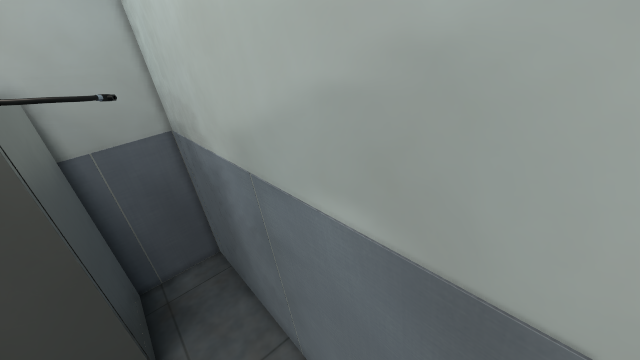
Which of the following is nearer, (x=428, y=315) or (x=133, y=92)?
(x=428, y=315)

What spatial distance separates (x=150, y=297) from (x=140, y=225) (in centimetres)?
30.3

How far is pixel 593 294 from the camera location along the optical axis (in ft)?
0.544

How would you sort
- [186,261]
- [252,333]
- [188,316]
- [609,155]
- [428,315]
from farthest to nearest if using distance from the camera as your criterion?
[186,261], [188,316], [252,333], [428,315], [609,155]

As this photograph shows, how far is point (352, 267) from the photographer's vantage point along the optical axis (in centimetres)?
37.7

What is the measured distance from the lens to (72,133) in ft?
2.887

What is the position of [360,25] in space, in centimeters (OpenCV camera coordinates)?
(3.2, -12.3, 21.9)

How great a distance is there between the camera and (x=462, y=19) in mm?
163

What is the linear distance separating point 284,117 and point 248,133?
0.142m

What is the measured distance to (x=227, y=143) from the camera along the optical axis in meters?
0.599

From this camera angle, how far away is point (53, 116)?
33.19 inches

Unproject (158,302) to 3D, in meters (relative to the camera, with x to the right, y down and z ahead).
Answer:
(-0.636, 0.482, 1.087)

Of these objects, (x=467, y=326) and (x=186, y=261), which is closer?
(x=467, y=326)

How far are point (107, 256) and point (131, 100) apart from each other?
21.04 inches

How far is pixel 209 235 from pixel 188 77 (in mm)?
821

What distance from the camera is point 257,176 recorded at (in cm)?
53.4

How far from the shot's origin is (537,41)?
0.141m

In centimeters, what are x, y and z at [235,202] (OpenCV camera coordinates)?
(-22.4, 6.0, 73.2)

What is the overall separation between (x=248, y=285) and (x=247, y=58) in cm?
92.4

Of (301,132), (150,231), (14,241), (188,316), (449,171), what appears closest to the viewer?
(449,171)

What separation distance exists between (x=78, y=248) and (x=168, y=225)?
469 mm

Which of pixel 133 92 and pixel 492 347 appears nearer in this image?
pixel 492 347

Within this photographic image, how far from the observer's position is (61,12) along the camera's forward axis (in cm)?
79.8
